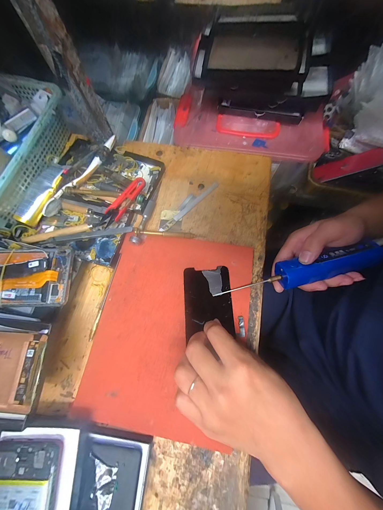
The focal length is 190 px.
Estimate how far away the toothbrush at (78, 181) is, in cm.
31.0
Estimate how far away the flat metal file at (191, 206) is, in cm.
31.6
